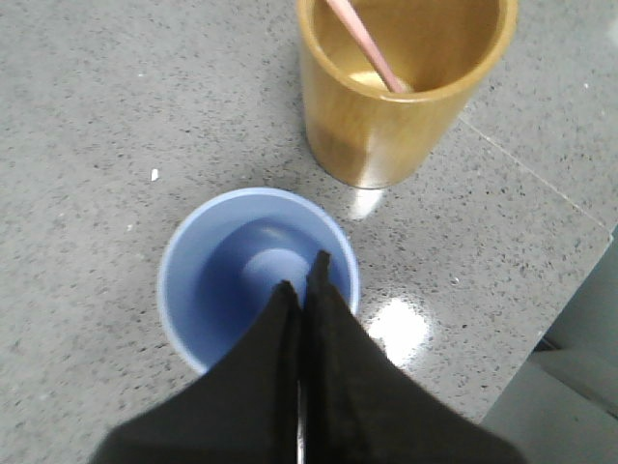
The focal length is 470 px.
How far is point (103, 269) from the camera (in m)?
0.290
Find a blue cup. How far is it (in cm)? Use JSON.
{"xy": [252, 239], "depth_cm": 24.9}
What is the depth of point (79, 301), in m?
0.286
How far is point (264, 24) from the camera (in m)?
0.319
